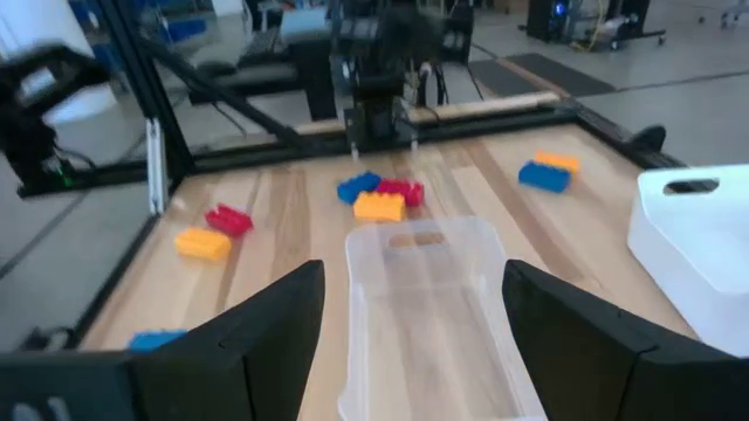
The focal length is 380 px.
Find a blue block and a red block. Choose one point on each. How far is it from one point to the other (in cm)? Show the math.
Blue block: at (540, 176), depth ≈ 54.1 cm
Red block: at (410, 188), depth ≈ 53.7 cm
Difference in the image plane ≈ 18.7 cm
Depth difference = 54.1 - 53.7 = 0.4 cm
Distance = √(difference in the image plane² + depth difference²) = √(18.7² + 0.4²) = 18.7 cm
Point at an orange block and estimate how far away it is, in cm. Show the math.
Location: (378, 206)
Edges: (354, 205), (404, 208)
Apparent span = √((404 - 354)² + (208 - 205)²) = 50 px
Physical span ≈ 7.0 cm
Depth = focal length × physical span / apparent span = 380 × 7.0 / 50 = 53.2 cm
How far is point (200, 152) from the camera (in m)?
0.714
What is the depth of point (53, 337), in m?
0.371
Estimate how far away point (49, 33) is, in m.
3.407
